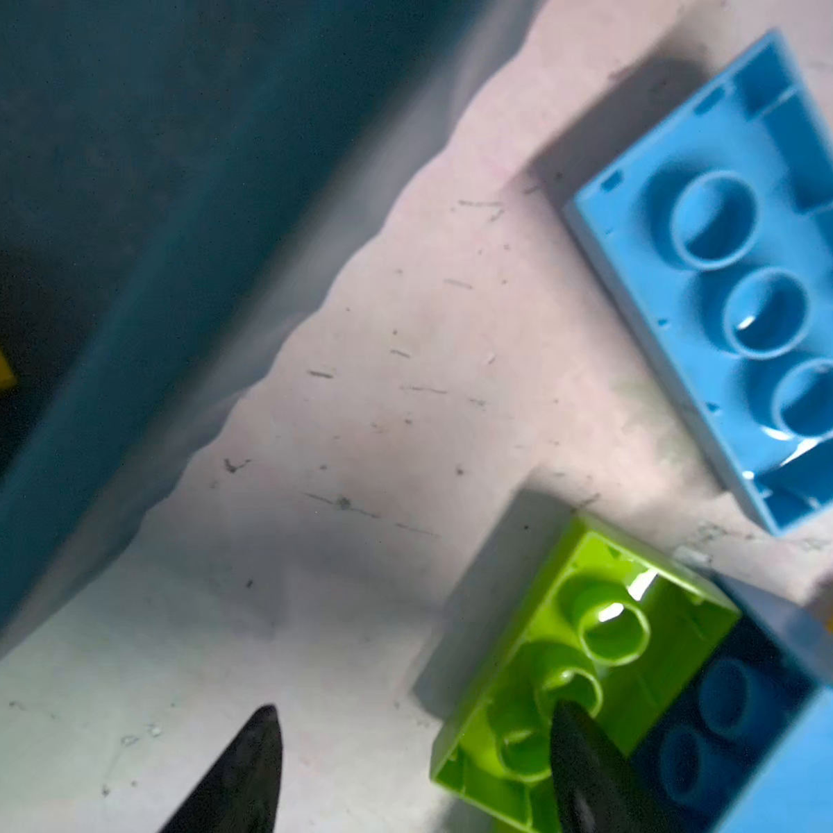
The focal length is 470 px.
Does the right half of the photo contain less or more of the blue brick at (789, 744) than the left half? more
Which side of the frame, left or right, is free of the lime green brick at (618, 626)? left
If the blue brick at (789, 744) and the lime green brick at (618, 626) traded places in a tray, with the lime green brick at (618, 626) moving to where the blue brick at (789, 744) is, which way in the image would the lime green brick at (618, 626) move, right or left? right
